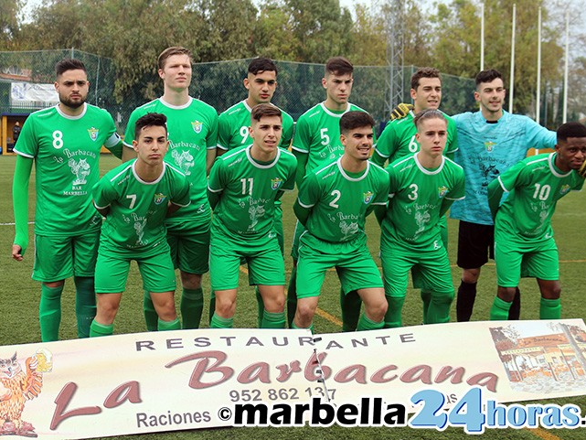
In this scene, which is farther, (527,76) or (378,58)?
(378,58)

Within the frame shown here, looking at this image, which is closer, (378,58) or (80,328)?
(80,328)

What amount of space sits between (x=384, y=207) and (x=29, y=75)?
79.9 ft

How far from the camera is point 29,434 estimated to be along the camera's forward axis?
336cm

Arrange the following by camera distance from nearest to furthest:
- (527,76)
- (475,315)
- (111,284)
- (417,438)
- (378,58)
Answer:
(417,438)
(111,284)
(475,315)
(527,76)
(378,58)

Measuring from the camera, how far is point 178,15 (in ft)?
111

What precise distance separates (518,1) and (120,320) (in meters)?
43.3

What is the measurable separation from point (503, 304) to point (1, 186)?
13185 mm

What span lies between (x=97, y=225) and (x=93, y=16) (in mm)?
35406

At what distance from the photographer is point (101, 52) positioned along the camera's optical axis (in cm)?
3198

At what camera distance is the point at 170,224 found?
4.63 m

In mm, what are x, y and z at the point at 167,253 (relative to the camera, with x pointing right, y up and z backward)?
(-758, -205, -4430)

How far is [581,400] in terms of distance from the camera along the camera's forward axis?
158 inches

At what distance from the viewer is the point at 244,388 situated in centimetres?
370

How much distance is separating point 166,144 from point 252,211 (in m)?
0.68

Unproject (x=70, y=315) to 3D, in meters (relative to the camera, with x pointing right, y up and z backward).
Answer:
(-1.76, -0.75, -5.79)

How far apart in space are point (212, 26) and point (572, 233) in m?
28.0

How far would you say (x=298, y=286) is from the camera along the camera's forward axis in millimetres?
4536

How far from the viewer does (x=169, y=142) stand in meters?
4.68

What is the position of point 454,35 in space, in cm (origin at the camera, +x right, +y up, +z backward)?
(997, 1138, -4526)

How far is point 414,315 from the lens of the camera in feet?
19.6

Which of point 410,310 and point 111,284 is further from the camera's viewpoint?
point 410,310

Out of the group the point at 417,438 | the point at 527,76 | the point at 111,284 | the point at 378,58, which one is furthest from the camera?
the point at 378,58
